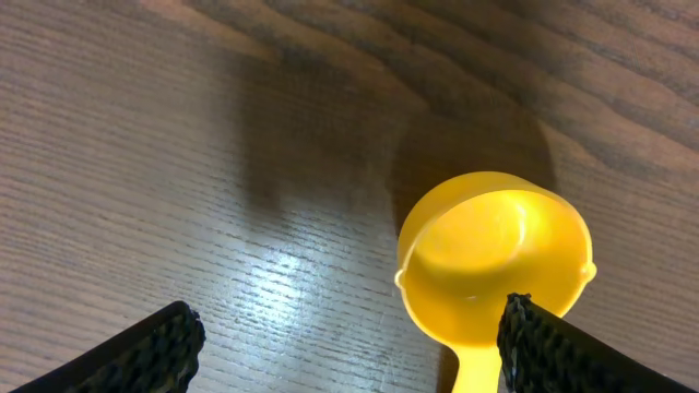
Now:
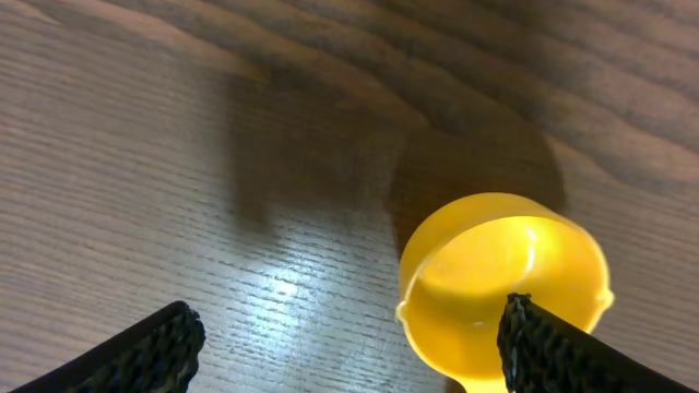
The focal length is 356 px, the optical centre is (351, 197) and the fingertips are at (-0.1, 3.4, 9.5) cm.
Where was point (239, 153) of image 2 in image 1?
[250, 130]
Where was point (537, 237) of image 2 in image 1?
[528, 212]
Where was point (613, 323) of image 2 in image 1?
[596, 302]
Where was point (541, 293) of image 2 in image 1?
[529, 267]
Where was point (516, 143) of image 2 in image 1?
[510, 128]
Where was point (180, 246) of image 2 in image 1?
[190, 218]
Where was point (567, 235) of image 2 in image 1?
[555, 209]
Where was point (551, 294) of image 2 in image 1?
[538, 268]
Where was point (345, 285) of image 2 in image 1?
[346, 259]
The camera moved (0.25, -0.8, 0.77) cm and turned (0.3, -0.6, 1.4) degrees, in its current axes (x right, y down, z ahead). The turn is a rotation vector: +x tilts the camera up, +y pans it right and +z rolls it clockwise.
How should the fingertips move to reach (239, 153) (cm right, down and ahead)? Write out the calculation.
Same point in image 1: (250, 130)
Lens distortion: small
With the camera's turn undone = (250, 130) rotated by (-0.3, 0.6, -1.4) degrees = (253, 135)
Shift in y = 135 - 153 = -18 px
Pixels from centre = 135 - 197 = -62 px
Depth = (focal length · move down - pixels from centre · move ahead) / shift = (356 · (-0.8) - (-62) · 0.77) / (-18) = (-284.8 - (-47.74)) / (-18) = -237.06 / (-18) = 13.2 cm
Right of the camera = (x - centre x) · depth / focal length = (239 - 351) · 13.2 / 356 = -4.2 cm
Down from the camera = (y - centre y) · depth / focal length = (153 - 197) · 13.2 / 356 = -1.6 cm
From the fingertips = (right, down, depth) - fingertips = (-4.2, -1.6, 13.2) - (-0.1, 3.4, 9.5) = (-4.1, -5.0, 3.7) cm
Between the fingers? no
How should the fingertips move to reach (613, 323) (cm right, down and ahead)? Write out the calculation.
Same point in image 1: (596, 302)
Lens distortion: small
With the camera's turn undone = (596, 302) rotated by (-0.3, 0.6, -1.4) degrees = (604, 299)
Shift in y = 299 - 323 = -24 px
Pixels from centre = 299 - 197 = 102 px
Depth = (focal length · move down - pixels from centre · move ahead) / shift = (356 · (-0.8) - 102 · 0.77) / (-24) = (-284.8 - 78.54) / (-24) = -363.34 / (-24) = 15.1 cm
Right of the camera ≈ 11.2 cm
Down from the camera ≈ 5.5 cm
From the fingertips = (right, down, depth) - fingertips = (11.2, 5.5, 15.1) - (-0.1, 3.4, 9.5) = (11.3, 2.1, 5.6) cm
Between the fingers? no
